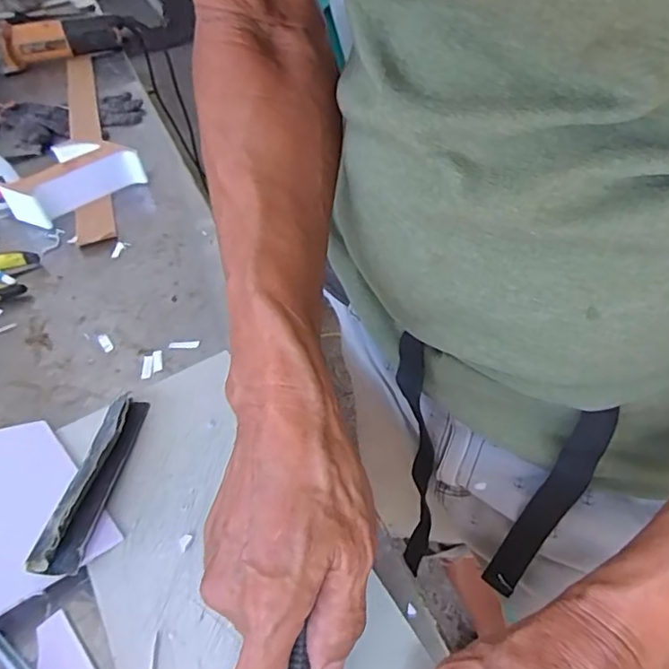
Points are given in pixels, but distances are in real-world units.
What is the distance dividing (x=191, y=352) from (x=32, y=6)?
1.158 m

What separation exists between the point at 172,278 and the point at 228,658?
361mm

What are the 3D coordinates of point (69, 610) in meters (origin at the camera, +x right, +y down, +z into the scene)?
(-0.149, 0.159, 0.350)

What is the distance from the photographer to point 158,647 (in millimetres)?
321

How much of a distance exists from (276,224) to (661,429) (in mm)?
264

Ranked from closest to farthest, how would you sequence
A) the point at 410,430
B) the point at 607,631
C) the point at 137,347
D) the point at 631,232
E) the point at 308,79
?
1. the point at 631,232
2. the point at 607,631
3. the point at 308,79
4. the point at 410,430
5. the point at 137,347

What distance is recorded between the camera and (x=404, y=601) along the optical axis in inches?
12.39

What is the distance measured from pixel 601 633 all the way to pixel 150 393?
1.157 ft

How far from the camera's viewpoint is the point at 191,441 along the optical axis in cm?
42.1

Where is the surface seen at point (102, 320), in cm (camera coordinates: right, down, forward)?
(-19.9, -1.1, 53.9)

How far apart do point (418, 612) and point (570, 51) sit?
0.915 feet

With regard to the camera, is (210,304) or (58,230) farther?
(58,230)

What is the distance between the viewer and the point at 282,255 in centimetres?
28.8

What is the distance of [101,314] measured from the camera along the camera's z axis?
54.5 cm

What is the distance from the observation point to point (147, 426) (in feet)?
1.445

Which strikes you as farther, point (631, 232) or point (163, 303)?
point (163, 303)

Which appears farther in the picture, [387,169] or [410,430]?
[410,430]

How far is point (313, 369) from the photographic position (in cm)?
26.6

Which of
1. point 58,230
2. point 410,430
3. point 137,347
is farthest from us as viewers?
point 58,230

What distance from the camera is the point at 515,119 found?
219 millimetres

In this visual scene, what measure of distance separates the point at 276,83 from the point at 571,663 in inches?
12.42

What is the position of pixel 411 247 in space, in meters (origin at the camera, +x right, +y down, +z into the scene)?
(0.038, -0.042, 0.277)

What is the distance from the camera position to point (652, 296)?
22.9cm
